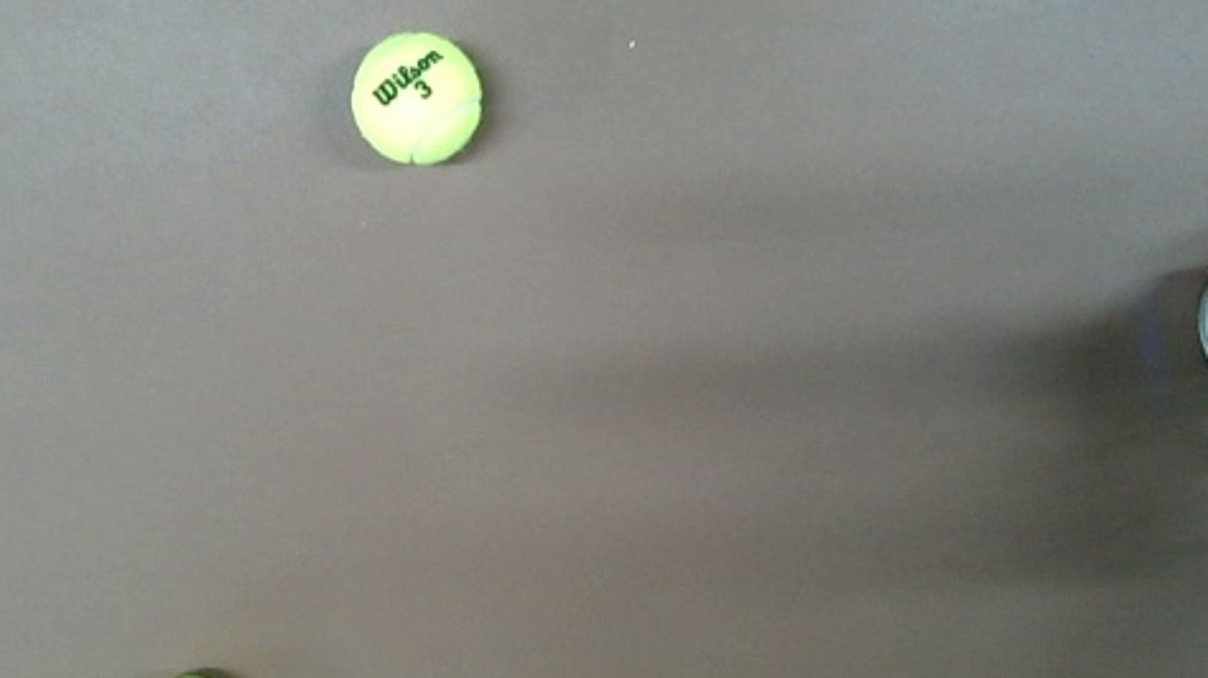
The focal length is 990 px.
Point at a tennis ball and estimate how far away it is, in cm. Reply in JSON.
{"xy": [419, 98], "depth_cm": 50.3}
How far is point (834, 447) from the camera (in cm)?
61.4
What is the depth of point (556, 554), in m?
0.63
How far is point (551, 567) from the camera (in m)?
0.64
